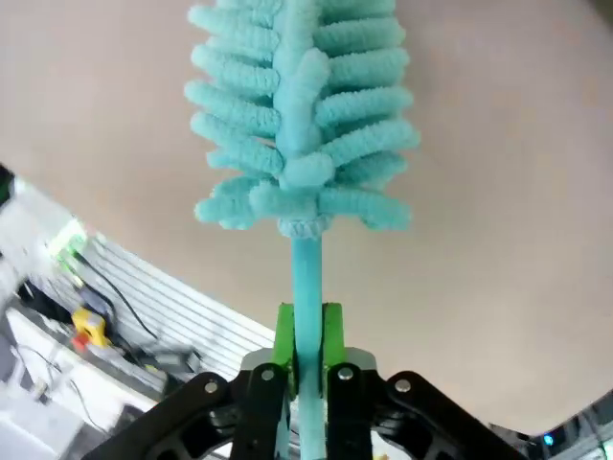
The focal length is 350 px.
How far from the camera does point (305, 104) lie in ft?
0.28

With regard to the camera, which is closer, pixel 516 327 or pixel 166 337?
pixel 516 327

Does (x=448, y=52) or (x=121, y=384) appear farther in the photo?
(x=121, y=384)

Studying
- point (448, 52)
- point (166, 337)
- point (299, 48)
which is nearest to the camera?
point (299, 48)

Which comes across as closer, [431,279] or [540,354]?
[431,279]

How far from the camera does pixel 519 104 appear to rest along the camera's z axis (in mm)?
214

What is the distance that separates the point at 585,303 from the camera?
0.30 meters

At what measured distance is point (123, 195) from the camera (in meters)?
0.32

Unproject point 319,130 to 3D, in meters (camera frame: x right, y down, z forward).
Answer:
(0.004, -0.029, 0.091)

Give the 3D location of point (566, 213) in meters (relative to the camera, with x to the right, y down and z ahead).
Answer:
(0.235, -0.021, 0.251)

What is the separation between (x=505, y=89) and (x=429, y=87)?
59 millimetres

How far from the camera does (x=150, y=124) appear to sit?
27.6cm

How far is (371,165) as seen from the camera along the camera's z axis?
0.10 m

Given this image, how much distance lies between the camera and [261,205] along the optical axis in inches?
3.65

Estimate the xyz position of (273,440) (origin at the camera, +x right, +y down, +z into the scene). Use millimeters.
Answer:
(-9, 54, 81)

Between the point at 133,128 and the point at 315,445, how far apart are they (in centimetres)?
29.0

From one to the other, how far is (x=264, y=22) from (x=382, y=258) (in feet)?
0.83

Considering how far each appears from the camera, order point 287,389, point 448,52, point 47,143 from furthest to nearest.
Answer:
point 47,143
point 448,52
point 287,389

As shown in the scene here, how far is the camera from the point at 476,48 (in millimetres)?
200

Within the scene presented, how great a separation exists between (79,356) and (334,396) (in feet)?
2.71

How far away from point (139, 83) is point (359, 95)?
247 millimetres

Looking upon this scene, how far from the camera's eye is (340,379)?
0.10 meters

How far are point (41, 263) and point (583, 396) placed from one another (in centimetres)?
94.0
